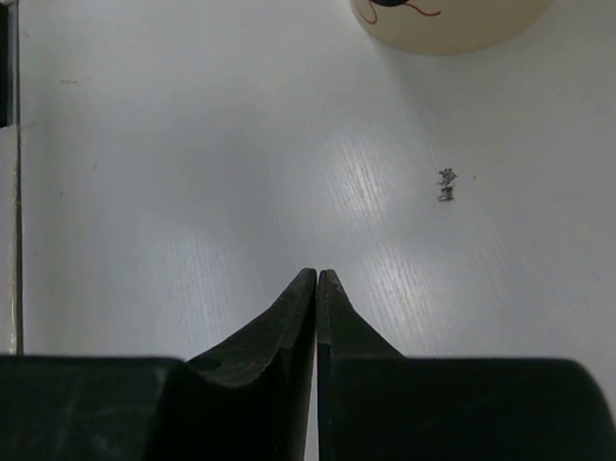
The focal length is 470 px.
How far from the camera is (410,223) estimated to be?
1.170 feet

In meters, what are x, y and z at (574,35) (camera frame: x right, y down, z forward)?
(0.226, -0.166, 0.374)

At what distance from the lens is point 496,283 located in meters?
0.32

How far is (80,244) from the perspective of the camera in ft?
1.43

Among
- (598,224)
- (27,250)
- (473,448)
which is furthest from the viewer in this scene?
(27,250)

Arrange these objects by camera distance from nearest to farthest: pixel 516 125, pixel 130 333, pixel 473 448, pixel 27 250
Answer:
pixel 473 448 < pixel 516 125 < pixel 130 333 < pixel 27 250

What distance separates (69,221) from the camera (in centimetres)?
44.9

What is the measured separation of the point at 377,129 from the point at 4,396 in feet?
1.25

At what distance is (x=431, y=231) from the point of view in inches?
13.77

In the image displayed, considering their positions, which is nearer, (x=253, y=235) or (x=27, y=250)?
(x=253, y=235)

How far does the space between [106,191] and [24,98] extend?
0.19m

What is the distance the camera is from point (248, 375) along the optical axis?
70 millimetres

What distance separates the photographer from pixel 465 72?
390 millimetres

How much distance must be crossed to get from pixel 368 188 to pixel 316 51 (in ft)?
0.52

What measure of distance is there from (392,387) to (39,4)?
0.71 metres

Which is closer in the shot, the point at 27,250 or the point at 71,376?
the point at 71,376

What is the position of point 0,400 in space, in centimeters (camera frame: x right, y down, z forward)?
(-2.1, 1.2, 3.3)

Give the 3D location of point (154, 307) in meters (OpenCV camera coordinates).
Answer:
(-0.127, 0.063, 0.392)

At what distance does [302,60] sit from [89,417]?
447 mm

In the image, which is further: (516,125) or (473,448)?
(516,125)

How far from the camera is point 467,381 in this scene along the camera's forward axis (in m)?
0.03

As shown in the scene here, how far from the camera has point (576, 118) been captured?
13.74 inches

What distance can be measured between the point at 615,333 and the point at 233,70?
1.300ft
